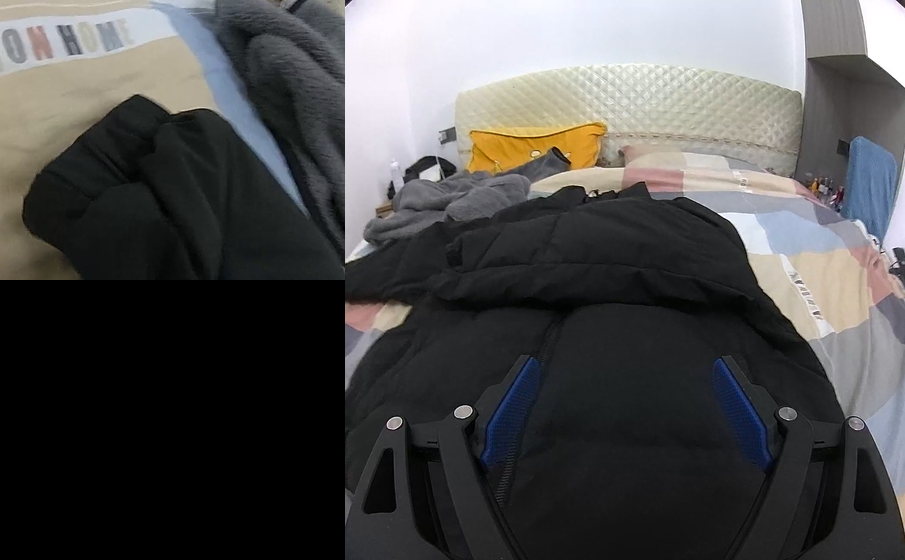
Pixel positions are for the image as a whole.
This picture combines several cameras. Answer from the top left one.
> So how far away from us is the grey fleece garment @ <320, 113> in this picture? In centimetres, please. No need to be exact. Write numbers in words.
Twenty-four centimetres
> Estimate the camera's range to pixel <262, 201>. In centimetres, please. No need to be exact. Write numbers in words.
Twelve centimetres
> Pixel <334, 201> or pixel <189, 138>, which one's closer?
Pixel <189, 138>
> Please verify whether the lens is less than 7 centimetres from pixel <231, 279>. Answer yes or no.
No
> For my depth test, please say which of pixel <212, 182> and pixel <321, 55> is the farther object.
Pixel <321, 55>
> Could you estimate how far pixel <256, 172> is from the camera? In centimetres, please. No need to be exact. Write numbers in words.
Thirteen centimetres
> Report the point-to-point distance between pixel <256, 172> and the grey fleece garment @ <320, 113>. In centimetres, please. No need to be exact. Write numbers in words.
Fourteen centimetres
